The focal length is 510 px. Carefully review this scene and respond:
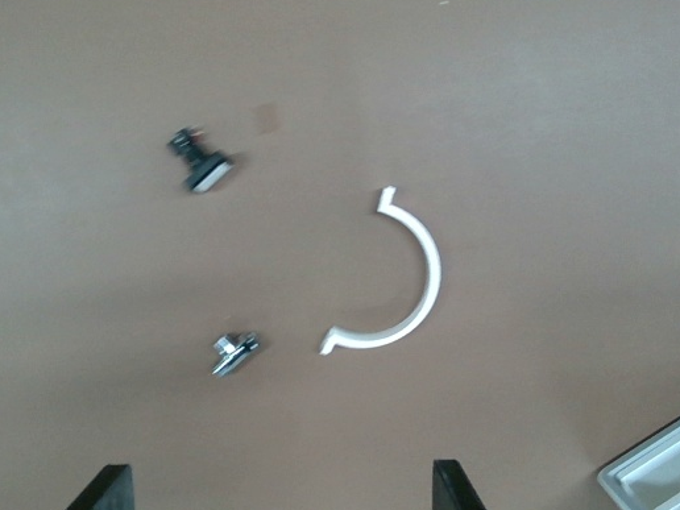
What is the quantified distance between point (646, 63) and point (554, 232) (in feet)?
0.627

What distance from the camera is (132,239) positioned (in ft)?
1.850

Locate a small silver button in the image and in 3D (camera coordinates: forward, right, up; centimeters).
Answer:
[236, 351], at (56.7, -11.7, -10.9)

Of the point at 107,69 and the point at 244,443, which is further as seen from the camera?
the point at 244,443

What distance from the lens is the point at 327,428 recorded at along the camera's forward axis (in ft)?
1.957

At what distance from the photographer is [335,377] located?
1.928 feet

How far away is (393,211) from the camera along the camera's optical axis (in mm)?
552

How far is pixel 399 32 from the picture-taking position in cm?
53.9

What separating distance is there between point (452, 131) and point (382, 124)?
74 mm

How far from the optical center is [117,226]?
1.842 feet

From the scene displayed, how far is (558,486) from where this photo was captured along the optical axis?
0.610 metres

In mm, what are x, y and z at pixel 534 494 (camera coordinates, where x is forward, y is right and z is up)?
(611, 235, -291)

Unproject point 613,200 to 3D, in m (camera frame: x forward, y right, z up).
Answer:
(0.563, 0.294, 0.058)

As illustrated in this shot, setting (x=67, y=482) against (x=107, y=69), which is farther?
(x=67, y=482)

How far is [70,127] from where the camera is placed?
1.794 ft

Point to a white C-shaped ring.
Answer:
(432,272)

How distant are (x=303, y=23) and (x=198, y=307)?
12.85 inches

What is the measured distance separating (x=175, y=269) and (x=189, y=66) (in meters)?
0.218
